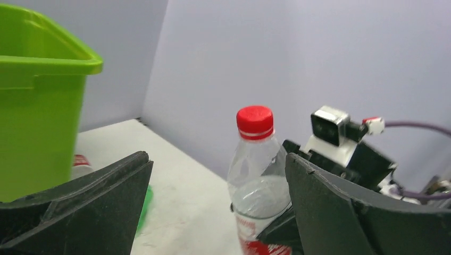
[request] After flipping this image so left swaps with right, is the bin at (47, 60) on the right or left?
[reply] Right
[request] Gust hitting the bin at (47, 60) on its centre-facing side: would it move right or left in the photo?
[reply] Left
